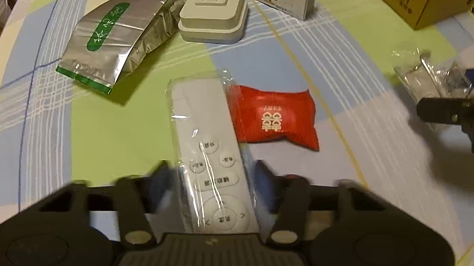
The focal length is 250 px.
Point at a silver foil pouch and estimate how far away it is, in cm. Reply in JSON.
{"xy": [111, 40], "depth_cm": 20.7}
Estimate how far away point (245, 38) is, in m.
0.234
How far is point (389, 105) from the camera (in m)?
0.175
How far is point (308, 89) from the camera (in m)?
0.183
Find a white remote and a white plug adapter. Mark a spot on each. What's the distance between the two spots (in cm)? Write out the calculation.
White remote: at (215, 182), depth: about 14.0 cm
White plug adapter: at (211, 16), depth: about 21.8 cm
Offset across the image: about 12.6 cm
Depth offset = 21.8 - 14.0 = 7.8 cm
Straight-line distance = sqrt(offset across the image^2 + depth offset^2) = sqrt(12.6^2 + 7.8^2) = 14.8 cm
